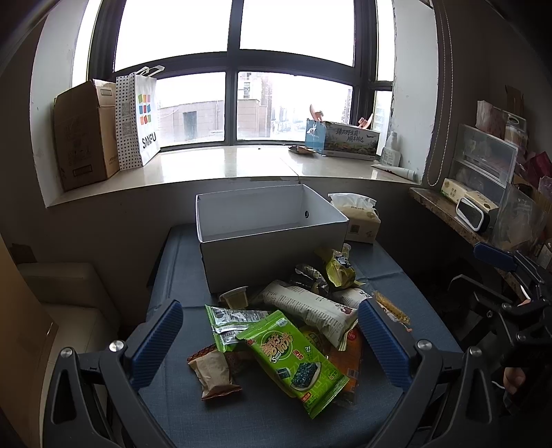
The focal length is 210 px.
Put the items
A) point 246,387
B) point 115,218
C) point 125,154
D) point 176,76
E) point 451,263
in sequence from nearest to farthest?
1. point 246,387
2. point 115,218
3. point 125,154
4. point 176,76
5. point 451,263

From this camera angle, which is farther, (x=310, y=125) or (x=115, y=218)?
(x=310, y=125)

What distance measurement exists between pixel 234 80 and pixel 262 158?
1.646ft

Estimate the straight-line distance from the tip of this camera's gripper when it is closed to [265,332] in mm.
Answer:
156

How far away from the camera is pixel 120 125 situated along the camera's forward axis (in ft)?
1.871

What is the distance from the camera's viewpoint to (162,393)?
0.701 feet

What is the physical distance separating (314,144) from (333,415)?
102.5 cm

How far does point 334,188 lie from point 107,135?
0.830m

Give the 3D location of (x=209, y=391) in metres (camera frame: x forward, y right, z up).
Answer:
(0.220, -0.083, -0.203)

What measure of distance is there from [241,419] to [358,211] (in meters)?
0.527

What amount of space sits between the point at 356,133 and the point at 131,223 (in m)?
0.977

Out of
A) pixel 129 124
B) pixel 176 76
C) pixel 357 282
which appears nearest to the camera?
pixel 357 282

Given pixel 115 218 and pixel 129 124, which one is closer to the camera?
pixel 115 218

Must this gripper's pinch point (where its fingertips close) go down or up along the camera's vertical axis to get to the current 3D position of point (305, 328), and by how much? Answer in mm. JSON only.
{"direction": "down", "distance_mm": 97}

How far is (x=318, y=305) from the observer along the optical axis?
294mm

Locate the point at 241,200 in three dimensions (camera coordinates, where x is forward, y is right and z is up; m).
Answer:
(0.520, -0.077, 0.095)

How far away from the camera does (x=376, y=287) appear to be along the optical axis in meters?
0.414

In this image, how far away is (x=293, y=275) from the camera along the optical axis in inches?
14.70

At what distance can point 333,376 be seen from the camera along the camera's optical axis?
22.6 centimetres

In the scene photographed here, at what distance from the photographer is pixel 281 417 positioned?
0.207m

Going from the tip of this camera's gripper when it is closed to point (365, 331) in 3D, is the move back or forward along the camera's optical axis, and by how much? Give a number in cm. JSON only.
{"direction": "back", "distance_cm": 3.3}

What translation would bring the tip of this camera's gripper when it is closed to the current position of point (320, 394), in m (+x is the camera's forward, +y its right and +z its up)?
(0.072, 0.059, -0.155)

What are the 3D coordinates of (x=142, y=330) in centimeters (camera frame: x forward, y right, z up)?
(7.4, -5.7, -4.0)

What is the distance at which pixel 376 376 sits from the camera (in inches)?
9.90

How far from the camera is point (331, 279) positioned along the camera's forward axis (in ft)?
1.157

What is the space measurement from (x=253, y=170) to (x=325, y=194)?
0.236 metres
